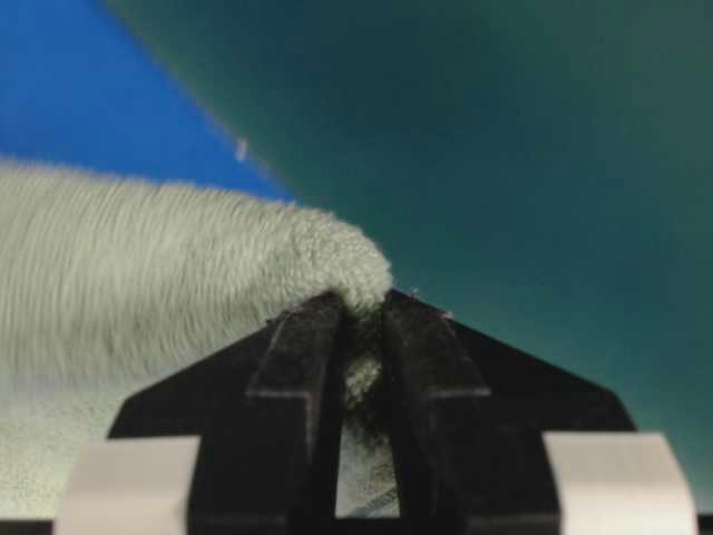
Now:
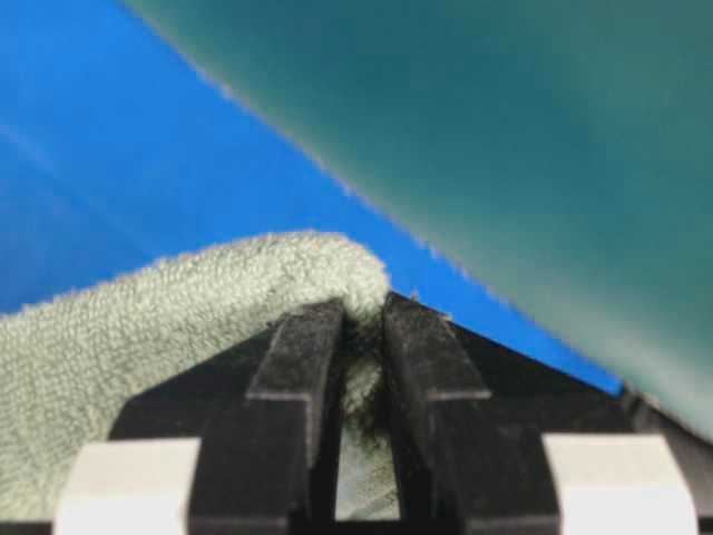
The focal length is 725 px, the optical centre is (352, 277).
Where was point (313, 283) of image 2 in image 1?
moved
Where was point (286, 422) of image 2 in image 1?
on the gripper
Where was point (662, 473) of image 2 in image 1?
on the gripper
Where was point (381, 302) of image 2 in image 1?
moved
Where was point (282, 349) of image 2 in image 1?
on the gripper
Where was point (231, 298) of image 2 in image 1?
moved
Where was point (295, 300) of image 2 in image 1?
moved
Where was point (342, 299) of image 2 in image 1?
moved
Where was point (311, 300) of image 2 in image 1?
moved
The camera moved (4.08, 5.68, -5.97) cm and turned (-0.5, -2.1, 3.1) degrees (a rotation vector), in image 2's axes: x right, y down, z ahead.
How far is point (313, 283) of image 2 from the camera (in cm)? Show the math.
In image 1: it moved, so can't triangulate
Estimated depth ~ 14.2 cm
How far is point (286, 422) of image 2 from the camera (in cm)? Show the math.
In image 1: it moves with the camera, so can't triangulate
Estimated depth ~ 8.5 cm
